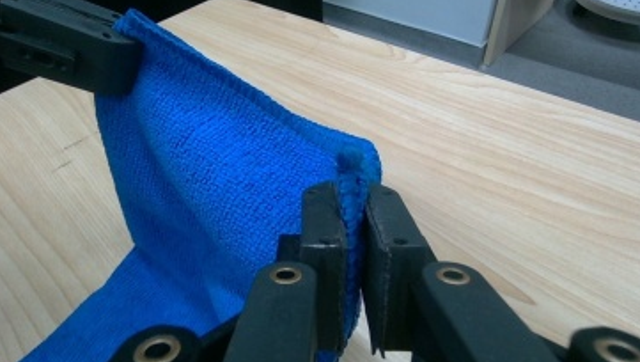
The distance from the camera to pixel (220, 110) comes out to 13.9 cm.
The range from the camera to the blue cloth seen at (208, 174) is 13.3 cm.
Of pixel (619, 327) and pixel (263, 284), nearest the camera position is pixel (263, 284).
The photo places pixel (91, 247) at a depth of 24.2 cm.
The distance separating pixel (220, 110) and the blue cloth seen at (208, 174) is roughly 2.4 cm.
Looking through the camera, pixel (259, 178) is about 11.9 cm away.
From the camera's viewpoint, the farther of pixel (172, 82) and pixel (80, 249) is pixel (80, 249).
